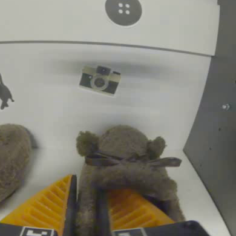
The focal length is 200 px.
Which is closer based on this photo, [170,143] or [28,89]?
[28,89]

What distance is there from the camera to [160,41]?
0.179 meters

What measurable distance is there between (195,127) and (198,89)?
0.059 meters

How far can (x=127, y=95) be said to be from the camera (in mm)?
213

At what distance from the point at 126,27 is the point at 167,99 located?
0.103 metres

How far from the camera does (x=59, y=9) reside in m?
0.149

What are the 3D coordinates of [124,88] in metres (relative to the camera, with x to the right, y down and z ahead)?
(0.007, -0.036, 0.208)

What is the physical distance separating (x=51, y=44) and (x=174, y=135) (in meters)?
0.198

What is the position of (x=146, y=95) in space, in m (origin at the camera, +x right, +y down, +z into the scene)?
(0.032, -0.028, 0.216)

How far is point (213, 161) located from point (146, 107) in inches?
4.32

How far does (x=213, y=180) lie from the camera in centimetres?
19.4

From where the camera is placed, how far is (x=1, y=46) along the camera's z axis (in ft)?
0.524

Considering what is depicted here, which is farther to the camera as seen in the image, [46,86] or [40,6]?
[46,86]

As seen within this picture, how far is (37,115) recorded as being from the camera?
0.213 meters

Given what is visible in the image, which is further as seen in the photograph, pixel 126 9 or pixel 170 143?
pixel 170 143

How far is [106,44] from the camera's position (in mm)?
178

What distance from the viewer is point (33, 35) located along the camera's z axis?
6.21 inches
